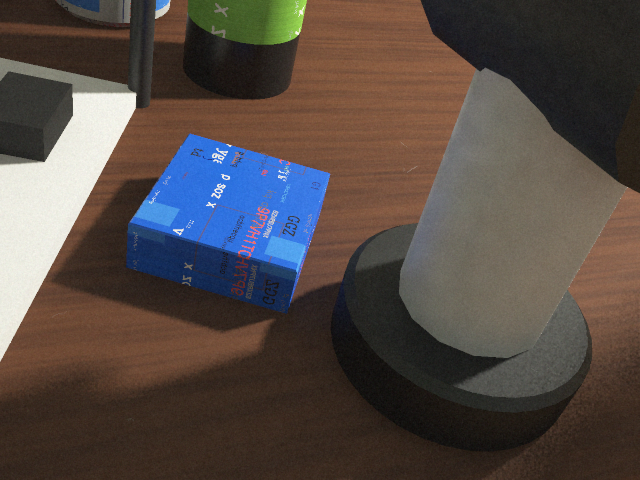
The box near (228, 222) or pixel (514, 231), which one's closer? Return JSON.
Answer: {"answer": "pixel (514, 231)"}
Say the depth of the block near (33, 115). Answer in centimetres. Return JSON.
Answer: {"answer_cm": 36.7}
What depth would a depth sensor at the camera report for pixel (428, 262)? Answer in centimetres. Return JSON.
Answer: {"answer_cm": 29.0}
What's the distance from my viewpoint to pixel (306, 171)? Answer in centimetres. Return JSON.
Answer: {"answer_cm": 38.3}
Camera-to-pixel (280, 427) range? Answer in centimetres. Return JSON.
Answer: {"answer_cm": 29.3}
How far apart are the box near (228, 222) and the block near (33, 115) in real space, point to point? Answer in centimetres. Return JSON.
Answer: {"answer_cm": 12.0}
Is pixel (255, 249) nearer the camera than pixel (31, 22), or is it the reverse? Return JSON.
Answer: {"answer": "pixel (255, 249)"}
